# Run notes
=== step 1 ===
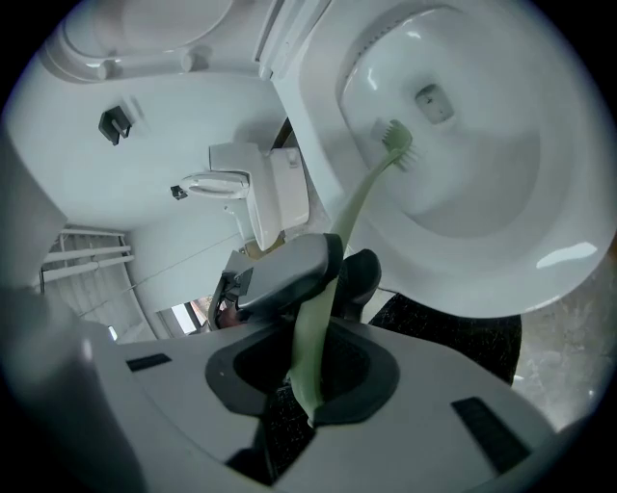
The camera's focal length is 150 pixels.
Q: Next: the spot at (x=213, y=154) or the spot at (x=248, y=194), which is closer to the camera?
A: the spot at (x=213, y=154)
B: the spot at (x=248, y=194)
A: A
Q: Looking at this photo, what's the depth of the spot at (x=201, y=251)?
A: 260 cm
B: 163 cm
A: A
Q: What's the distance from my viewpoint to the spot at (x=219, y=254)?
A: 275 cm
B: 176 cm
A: A
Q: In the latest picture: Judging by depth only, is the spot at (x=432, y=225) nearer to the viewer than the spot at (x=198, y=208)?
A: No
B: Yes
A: B
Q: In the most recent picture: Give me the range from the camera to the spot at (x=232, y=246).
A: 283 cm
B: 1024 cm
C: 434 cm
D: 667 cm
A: A
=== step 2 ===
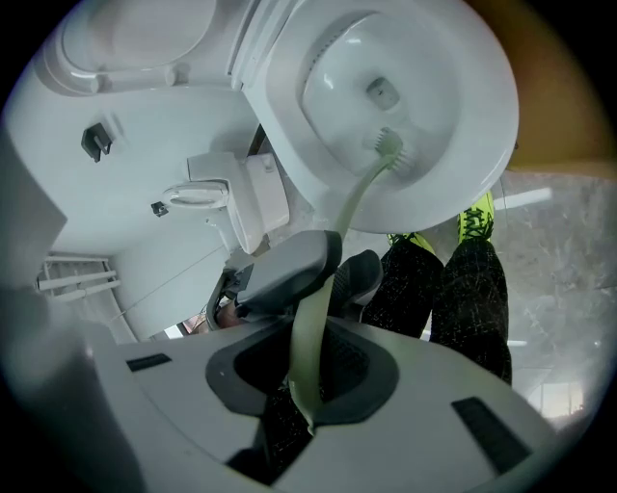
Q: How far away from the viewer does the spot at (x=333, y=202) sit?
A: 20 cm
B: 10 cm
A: A
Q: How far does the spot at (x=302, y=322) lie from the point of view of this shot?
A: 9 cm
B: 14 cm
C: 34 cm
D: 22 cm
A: A
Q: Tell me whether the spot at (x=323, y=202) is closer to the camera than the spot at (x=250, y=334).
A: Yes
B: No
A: B
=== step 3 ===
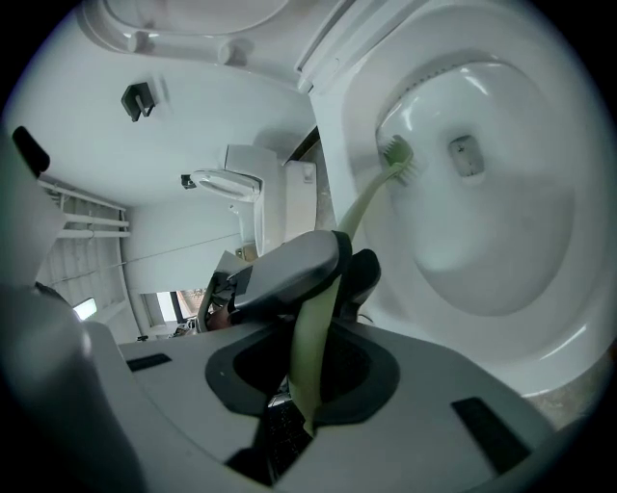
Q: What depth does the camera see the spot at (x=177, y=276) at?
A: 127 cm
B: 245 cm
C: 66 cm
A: B
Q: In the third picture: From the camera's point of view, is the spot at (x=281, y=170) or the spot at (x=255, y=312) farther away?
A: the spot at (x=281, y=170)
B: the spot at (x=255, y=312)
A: A
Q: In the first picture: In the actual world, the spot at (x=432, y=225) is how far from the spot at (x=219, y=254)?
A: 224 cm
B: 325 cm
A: B
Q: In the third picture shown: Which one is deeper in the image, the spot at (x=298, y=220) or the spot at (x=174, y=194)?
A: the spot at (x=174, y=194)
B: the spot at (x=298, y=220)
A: A
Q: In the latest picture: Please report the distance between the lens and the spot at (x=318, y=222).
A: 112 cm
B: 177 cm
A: A
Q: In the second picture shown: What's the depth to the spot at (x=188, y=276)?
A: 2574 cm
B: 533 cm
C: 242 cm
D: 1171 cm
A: C
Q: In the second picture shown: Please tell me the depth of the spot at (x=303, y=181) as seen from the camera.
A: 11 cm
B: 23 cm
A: B
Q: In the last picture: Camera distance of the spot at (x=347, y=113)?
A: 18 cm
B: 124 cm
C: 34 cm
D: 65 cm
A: A
